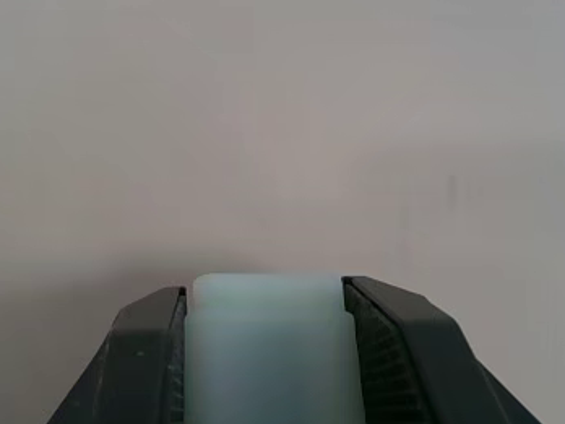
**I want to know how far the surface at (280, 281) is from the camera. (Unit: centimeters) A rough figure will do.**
I'd say 9 centimeters.

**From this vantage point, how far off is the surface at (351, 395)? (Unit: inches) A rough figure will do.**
Roughly 3 inches.

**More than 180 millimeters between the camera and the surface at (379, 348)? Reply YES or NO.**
NO

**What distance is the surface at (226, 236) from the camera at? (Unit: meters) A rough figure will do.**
Estimated at 0.12 meters.

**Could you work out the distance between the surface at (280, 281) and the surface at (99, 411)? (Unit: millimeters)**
It comes to 36 millimeters.

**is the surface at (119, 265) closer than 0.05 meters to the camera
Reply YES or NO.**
NO

